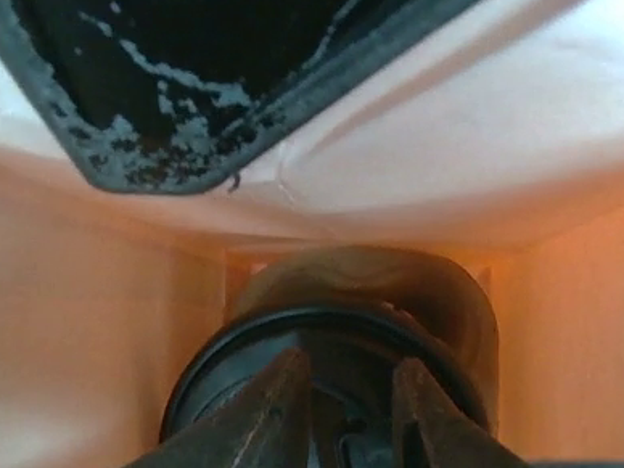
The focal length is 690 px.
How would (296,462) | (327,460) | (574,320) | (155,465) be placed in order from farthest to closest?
(574,320) > (327,460) > (296,462) > (155,465)

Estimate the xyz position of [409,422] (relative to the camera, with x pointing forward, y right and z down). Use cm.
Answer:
(10.3, 1.5, 2.9)

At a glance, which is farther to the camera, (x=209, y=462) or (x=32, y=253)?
(x=32, y=253)

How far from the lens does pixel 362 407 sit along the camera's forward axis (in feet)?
0.607

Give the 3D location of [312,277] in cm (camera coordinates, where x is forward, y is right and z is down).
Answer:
(23.6, 0.1, 1.5)

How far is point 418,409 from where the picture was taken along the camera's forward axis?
10.4 centimetres

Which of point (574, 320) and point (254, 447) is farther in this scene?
point (574, 320)

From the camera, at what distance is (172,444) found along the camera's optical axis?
95mm

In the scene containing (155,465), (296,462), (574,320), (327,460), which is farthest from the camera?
(574,320)

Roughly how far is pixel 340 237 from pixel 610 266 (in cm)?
8.6

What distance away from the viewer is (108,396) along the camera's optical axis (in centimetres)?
22.0

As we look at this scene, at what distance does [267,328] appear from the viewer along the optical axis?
0.200 metres

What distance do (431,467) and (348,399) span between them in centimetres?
10.4

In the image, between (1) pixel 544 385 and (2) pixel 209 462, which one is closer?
(2) pixel 209 462

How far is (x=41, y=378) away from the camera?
0.647ft

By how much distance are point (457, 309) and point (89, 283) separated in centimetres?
12.2

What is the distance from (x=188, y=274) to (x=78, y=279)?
55mm

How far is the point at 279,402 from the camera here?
0.368ft

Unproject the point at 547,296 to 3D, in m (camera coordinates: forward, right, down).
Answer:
(0.221, 0.078, 0.021)

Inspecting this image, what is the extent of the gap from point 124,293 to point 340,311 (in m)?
0.077

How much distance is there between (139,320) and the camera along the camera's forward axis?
0.768ft

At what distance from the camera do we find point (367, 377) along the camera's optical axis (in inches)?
7.35

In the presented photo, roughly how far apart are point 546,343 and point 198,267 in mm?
129
